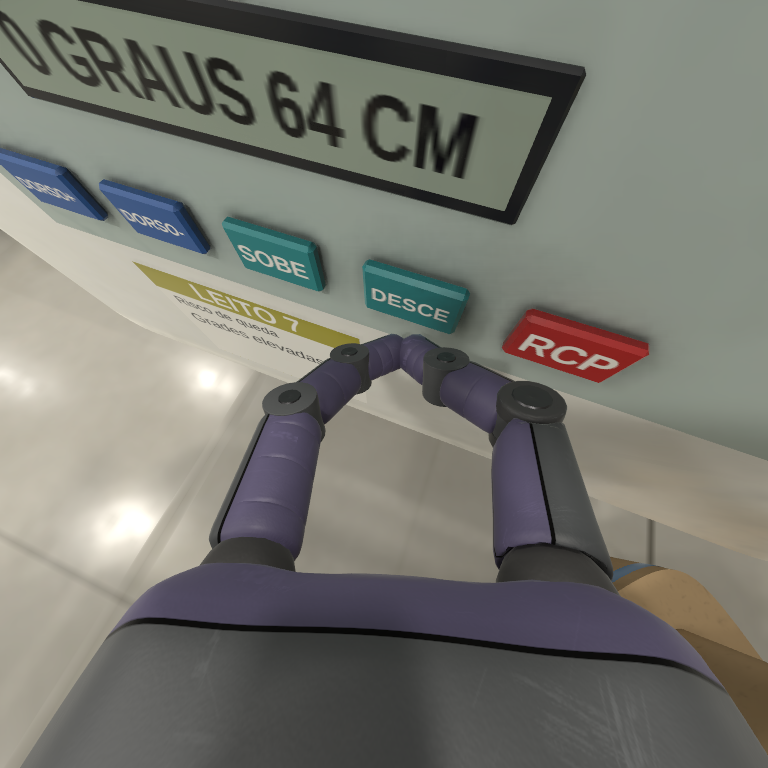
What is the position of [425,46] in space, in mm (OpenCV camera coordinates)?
(10, -79, 68)

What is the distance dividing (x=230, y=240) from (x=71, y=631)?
41.69 inches

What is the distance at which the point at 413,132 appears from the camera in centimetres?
8.3

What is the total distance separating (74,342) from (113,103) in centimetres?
128.0

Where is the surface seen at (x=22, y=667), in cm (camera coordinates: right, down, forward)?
(-80.9, 63.5, 64.9)

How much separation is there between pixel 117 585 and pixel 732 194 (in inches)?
44.02

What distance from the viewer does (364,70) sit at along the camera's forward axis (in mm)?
75

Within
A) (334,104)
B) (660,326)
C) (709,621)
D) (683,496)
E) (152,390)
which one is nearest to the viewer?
(334,104)

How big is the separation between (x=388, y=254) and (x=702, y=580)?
114.6cm

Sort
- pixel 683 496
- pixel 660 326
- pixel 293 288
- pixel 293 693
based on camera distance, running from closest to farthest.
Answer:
pixel 293 693 < pixel 660 326 < pixel 293 288 < pixel 683 496

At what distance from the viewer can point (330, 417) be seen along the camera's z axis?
0.103 m

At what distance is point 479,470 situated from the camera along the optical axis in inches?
32.72

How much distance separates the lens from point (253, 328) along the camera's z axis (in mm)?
265

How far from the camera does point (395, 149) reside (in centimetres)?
8.9

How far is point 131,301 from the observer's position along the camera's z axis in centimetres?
32.9

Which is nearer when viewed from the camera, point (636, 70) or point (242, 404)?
point (636, 70)

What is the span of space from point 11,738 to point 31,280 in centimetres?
133.4

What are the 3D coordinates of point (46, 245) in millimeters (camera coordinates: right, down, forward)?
(-320, -131, 275)

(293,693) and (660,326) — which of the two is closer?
(293,693)

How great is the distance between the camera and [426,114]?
79 millimetres

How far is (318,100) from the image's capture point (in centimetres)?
8.5

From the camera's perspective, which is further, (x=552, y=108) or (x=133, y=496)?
(x=133, y=496)

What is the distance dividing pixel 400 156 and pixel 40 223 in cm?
32.7
